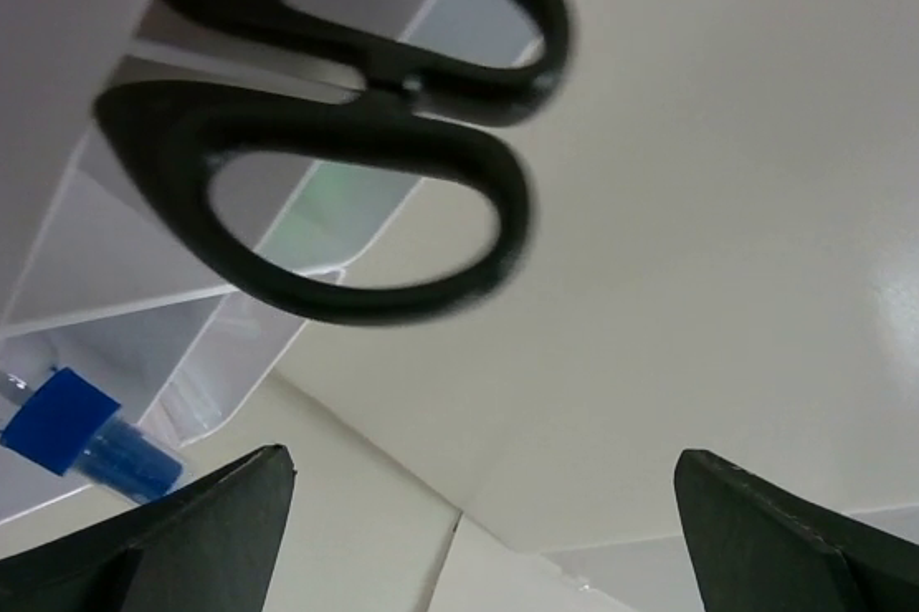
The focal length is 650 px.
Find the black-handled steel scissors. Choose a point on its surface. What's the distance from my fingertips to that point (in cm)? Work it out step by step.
Where the fingertips would meet: pixel (478, 459), depth ~ 14.9 cm
Black-handled steel scissors: pixel (174, 131), depth ~ 8.8 cm
Ahead = object depth - fingertip depth = 8.8 - 14.9 = -6.1 cm
Right of the fingertips ~ -4.2 cm
Down from the fingertips ~ -5.3 cm
Distance = sqrt(ahead**2 + right**2 + down**2) = sqrt((-6.1)**2 + (-4.2)**2 + (-5.3)**2) = 9.1 cm
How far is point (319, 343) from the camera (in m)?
0.622
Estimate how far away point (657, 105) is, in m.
0.307
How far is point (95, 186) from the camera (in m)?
0.145
